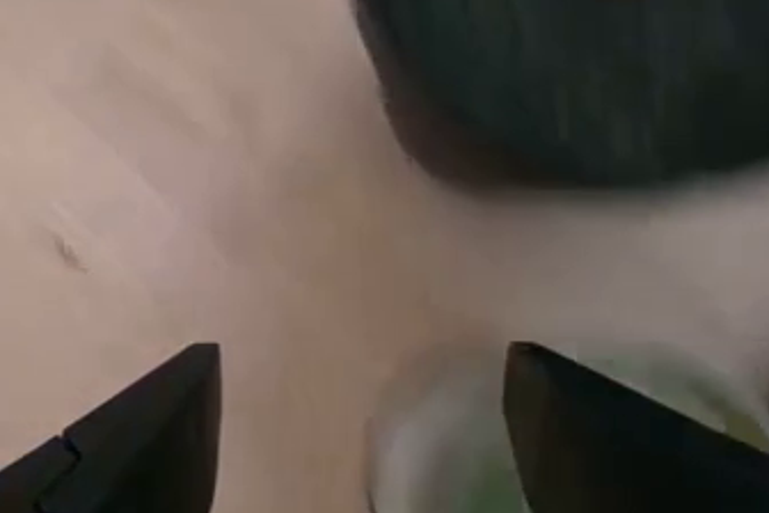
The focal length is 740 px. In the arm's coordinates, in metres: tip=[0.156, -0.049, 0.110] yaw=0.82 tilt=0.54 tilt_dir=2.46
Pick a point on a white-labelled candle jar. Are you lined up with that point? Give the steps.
White-labelled candle jar: at (463, 507)
Spot straight below the gripper: (340, 372)
Offset right in the image ~ 0.036 m
Offset up in the image ~ -0.040 m
Image right, in the arm's axes = (cos(yaw), sin(yaw)) = (cos(0.82), sin(0.82)) = (0.682, 0.731)
Image up, in the arm's axes = (-sin(yaw), cos(yaw)) = (-0.731, 0.682)
Move = offset right * image right + offset up * image up = 0.036 * (0.682, 0.731) + (-0.040) * (-0.731, 0.682) = (0.054, -0.001) m
New position = tip + move = (0.156, -0.049) + (0.054, -0.001) = (0.210, -0.050) m
Length of the move = sqrt(0.054**2 + (-0.001)**2) = 0.054 m
Lined up (within 0.02 m)? 0.054 >= 0.02, so no
